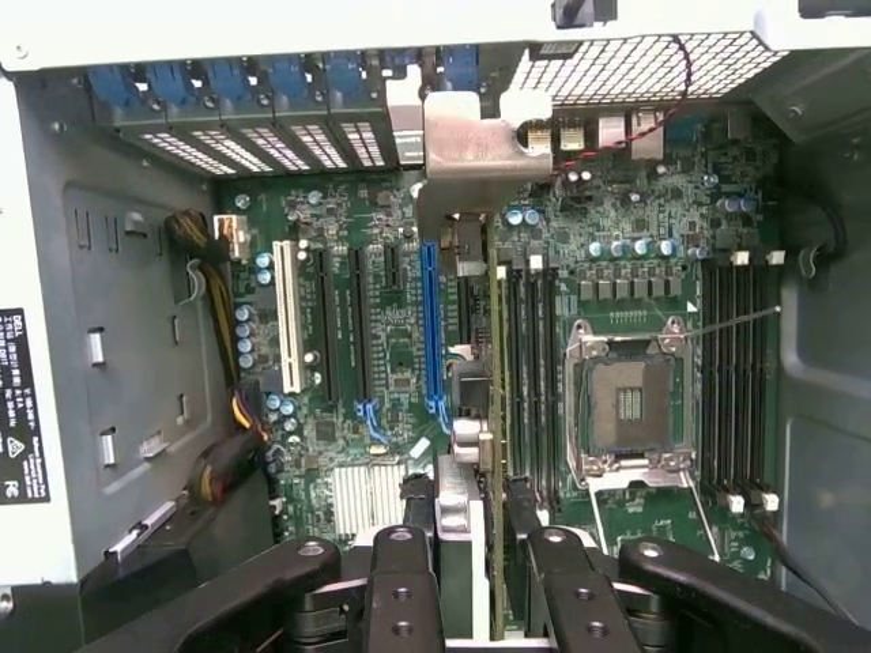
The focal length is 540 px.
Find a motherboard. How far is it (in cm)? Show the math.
Pixel: (630, 305)
Opposite edges: (235, 333), (776, 348)
Apparent size = sqrt((776 - 235)**2 + (348 - 333)**2) = 541 px
Actual size ~ 31.8 cm
Distance from the camera = focal length * actual size / apparent size = 540 * 31.8 / 541 = 31.7 cm
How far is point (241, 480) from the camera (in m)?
0.272
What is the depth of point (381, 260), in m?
0.309
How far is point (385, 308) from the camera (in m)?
0.312
